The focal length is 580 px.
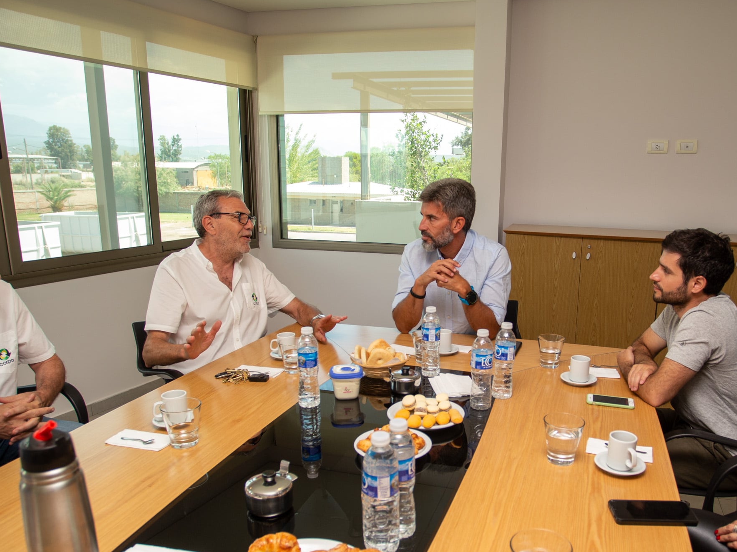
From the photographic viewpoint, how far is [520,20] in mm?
4612

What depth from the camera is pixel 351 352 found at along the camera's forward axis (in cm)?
258

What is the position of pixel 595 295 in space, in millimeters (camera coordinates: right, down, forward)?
(1703, 150, 4142)

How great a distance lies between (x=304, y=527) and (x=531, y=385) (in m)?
1.16

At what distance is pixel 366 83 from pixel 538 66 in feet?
4.67

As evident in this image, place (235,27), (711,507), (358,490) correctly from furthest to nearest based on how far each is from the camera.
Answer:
(235,27) > (711,507) > (358,490)

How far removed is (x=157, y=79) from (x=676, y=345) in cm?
420

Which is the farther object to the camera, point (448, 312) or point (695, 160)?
point (695, 160)

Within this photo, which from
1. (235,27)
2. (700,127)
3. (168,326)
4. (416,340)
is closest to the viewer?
(416,340)

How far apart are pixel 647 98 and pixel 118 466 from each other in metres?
4.36

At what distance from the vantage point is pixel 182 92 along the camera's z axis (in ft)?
16.3

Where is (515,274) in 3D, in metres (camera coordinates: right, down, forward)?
(1.15, -0.01, 4.38)

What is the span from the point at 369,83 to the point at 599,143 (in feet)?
6.49

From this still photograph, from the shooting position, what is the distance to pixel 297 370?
7.62 ft

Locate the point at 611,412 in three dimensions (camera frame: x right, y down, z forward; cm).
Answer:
(84, 47, 187)

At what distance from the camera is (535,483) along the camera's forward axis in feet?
4.67

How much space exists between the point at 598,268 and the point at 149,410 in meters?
3.24

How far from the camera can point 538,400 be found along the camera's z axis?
1.99 m

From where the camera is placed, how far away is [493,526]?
1247mm

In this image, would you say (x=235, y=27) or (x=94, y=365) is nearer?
(x=94, y=365)

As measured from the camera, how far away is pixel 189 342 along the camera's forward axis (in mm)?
2674

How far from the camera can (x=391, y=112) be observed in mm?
5058

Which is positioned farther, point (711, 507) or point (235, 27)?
point (235, 27)
